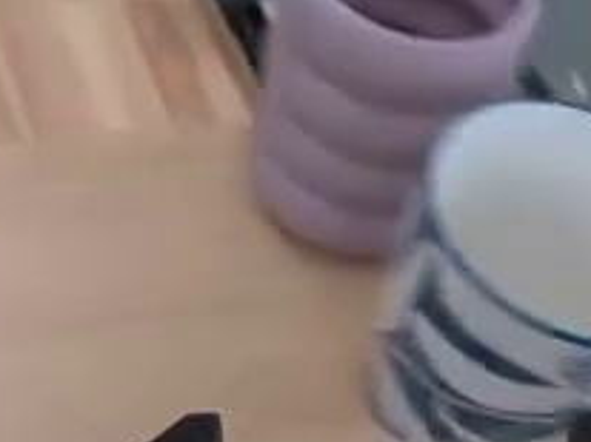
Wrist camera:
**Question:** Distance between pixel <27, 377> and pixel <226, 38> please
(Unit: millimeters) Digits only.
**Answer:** 410

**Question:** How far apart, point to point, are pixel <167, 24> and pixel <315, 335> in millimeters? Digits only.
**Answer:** 387

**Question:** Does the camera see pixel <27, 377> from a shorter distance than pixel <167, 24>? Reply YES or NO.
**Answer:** YES.

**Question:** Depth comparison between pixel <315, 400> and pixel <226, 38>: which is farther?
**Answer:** pixel <226, 38>

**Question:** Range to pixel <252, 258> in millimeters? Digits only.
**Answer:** 367

